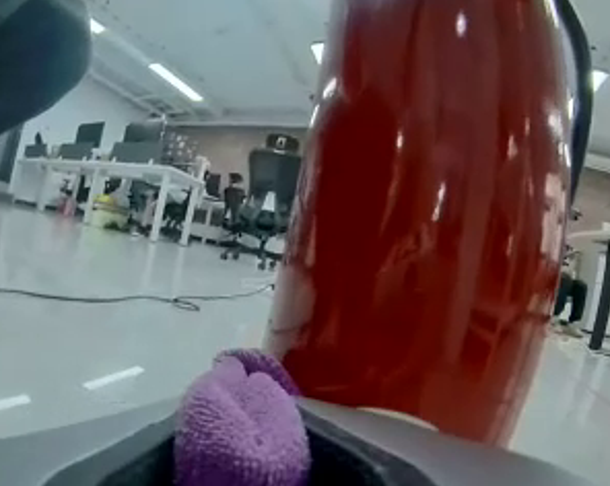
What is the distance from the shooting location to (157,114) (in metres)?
5.893

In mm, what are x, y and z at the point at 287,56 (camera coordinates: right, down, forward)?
(-175, -2550, 3870)

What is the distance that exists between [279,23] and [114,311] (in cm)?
381.3

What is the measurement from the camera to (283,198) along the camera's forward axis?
2540 millimetres

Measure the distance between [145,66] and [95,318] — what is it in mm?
5419

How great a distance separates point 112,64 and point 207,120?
2.187 m

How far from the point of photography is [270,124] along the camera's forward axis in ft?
18.381

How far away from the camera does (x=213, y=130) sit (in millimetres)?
5954

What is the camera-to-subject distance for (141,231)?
3241 mm

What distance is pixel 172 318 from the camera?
632mm

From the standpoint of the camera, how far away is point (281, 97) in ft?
16.658

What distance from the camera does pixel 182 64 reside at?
4.263m

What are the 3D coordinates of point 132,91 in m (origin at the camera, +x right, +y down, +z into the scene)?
(-3.293, -3.033, 5.125)

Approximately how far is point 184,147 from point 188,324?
9.316ft

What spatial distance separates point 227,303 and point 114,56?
5.293 m

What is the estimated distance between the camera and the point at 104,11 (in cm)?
293.5

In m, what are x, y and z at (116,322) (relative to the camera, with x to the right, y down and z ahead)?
(-0.354, 0.153, 0.509)

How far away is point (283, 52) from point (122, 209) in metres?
2.932
